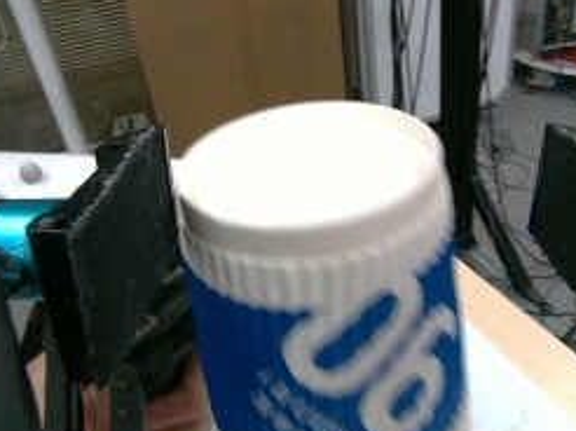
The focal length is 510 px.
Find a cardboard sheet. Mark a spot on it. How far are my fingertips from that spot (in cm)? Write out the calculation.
Where the fingertips would meet: at (354, 214), depth ~ 11.2 cm
Cardboard sheet: at (240, 33), depth ~ 175.5 cm
Forward = object depth - fingertip depth = 175.5 - 11.2 = 164.3 cm
Right of the fingertips ~ -26.3 cm
Down from the fingertips ~ -52.5 cm
Distance = sqrt(forward**2 + right**2 + down**2) = sqrt(164.3**2 + (-26.3)**2 + (-52.5)**2) = 174.5 cm
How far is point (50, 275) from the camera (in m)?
0.07
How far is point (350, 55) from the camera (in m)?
2.02
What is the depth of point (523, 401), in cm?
47.2
